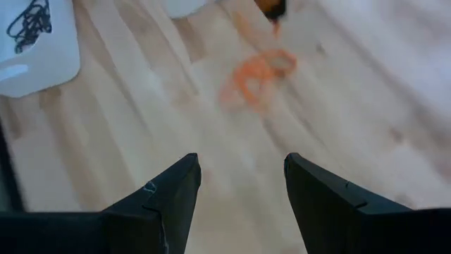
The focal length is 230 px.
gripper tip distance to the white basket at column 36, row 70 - 340mm
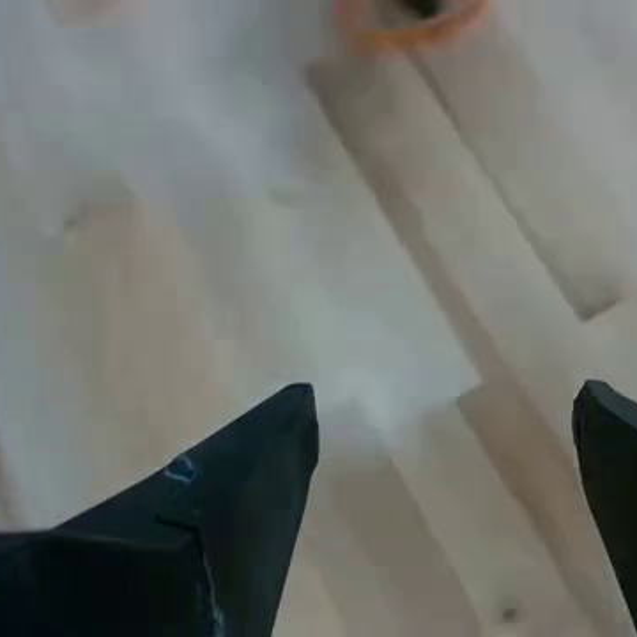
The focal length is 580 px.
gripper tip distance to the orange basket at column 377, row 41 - 198mm
